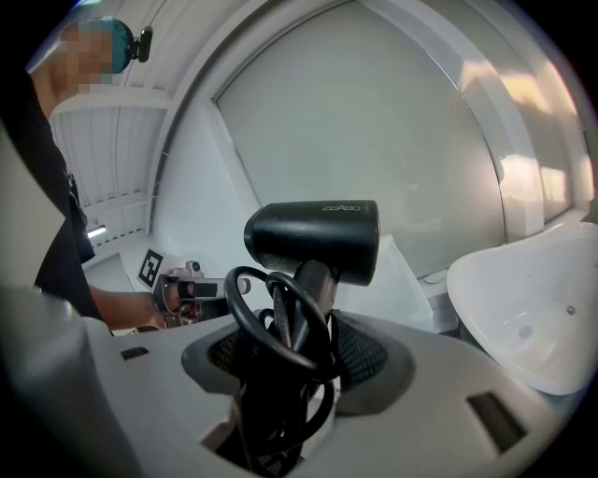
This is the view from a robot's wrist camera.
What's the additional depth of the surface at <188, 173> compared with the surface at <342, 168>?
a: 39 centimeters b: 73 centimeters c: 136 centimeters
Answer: a
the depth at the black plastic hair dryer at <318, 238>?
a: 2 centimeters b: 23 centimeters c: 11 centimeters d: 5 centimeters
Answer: c
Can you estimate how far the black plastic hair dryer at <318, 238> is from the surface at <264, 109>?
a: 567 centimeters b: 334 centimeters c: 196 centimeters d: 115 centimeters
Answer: d
